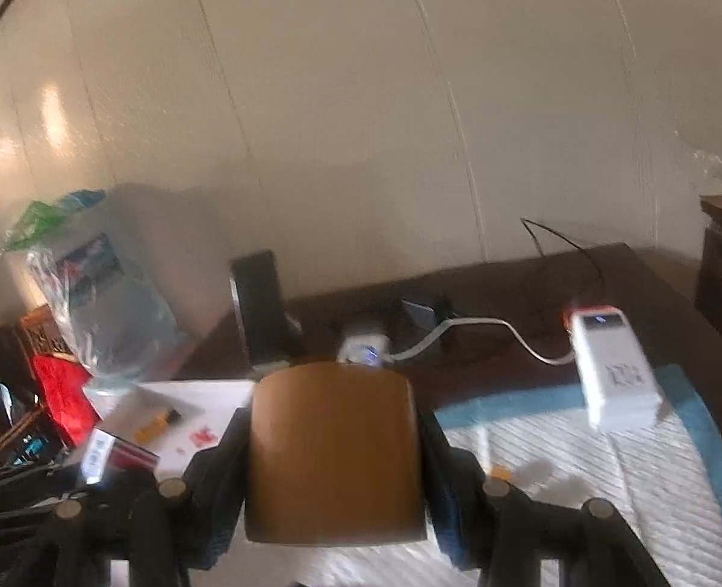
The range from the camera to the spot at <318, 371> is 98 mm.
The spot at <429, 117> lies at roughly 590 mm from the camera.
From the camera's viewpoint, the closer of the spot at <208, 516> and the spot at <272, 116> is the spot at <208, 516>.
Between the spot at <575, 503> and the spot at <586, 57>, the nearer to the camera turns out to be the spot at <575, 503>.
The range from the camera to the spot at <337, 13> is 525 mm.
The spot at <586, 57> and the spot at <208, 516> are 759 mm apart.
